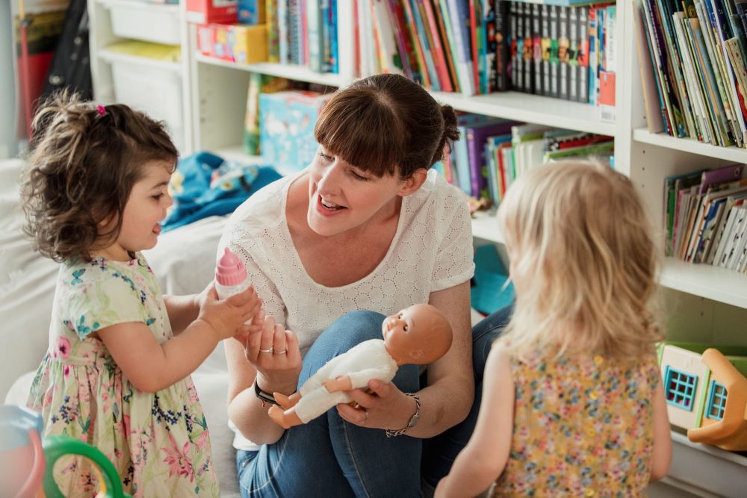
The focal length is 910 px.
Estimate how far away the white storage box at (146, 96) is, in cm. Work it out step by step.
Endpoints: (109, 55), (184, 154)
True span ≈ 43.0 cm
Span in pixels = √((184 - 109)² + (154 - 55)²) = 124 px
Depth = focal length × true span / span in pixels = 910 × 43.0 / 124 = 315.6 cm
